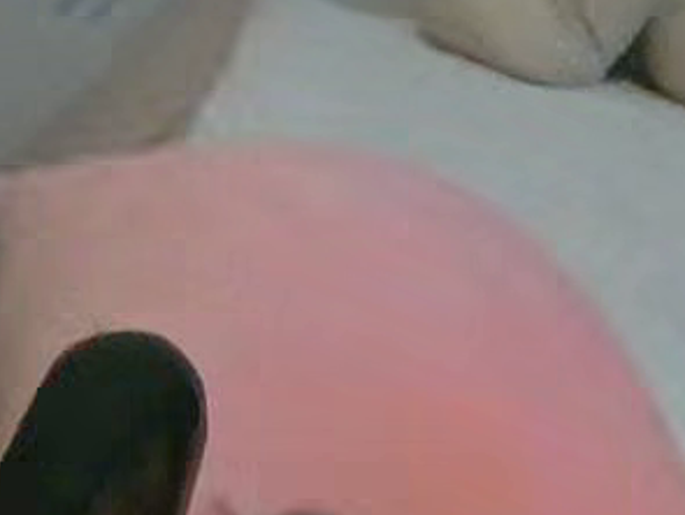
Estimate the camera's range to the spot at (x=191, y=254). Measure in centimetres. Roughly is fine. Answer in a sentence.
The spot at (x=191, y=254) lies at roughly 31 centimetres from the camera.
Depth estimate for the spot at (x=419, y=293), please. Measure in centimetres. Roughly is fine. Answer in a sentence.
In camera coordinates, the spot at (x=419, y=293) has a depth of 30 centimetres.
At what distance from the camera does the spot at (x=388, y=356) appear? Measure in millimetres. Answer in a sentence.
The camera sees the spot at (x=388, y=356) at a depth of 271 millimetres.
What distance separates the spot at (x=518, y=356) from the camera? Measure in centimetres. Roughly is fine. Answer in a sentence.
The depth of the spot at (x=518, y=356) is 29 centimetres.
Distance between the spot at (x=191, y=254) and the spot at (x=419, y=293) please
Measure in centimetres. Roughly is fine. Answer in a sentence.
The actual distance between the spot at (x=191, y=254) and the spot at (x=419, y=293) is close to 7 centimetres.
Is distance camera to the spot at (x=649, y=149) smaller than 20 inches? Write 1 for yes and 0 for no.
0
